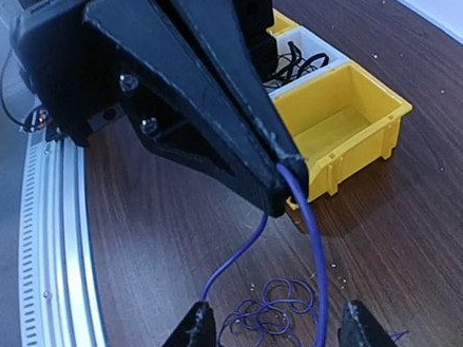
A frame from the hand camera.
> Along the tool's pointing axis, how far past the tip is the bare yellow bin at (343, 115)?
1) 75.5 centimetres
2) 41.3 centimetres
2
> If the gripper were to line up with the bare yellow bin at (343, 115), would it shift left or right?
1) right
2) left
1
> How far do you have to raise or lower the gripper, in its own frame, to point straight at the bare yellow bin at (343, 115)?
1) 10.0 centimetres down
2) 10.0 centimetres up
1
